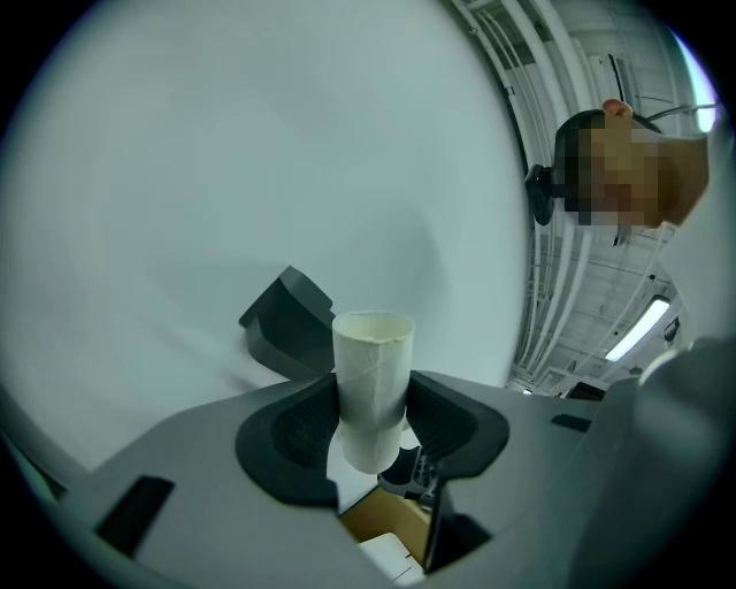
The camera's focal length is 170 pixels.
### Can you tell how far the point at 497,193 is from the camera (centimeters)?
It's about 54.0 centimeters away.

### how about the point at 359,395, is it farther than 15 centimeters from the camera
No.

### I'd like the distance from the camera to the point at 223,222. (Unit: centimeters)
Estimated at 15.0 centimeters.

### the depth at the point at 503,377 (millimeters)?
About 2143 millimeters from the camera.

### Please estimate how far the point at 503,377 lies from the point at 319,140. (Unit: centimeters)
Straight line: 328.3 centimeters.

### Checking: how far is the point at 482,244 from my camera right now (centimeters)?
Roughly 51.5 centimeters from the viewpoint.

